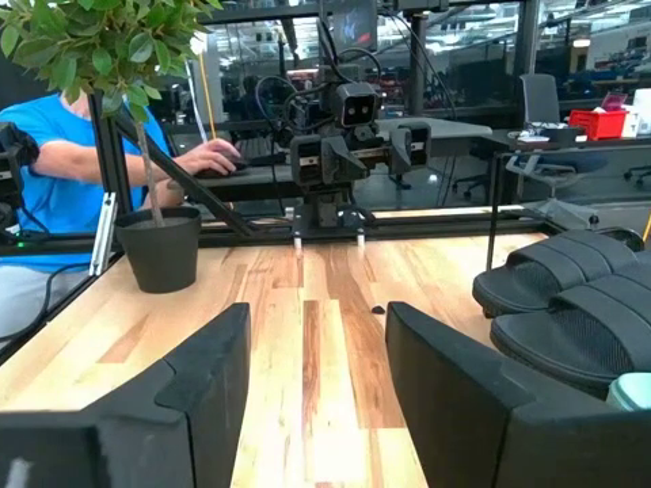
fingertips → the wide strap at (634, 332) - 28.5 cm
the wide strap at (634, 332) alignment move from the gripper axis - right: 21.9 cm, down: 9.9 cm
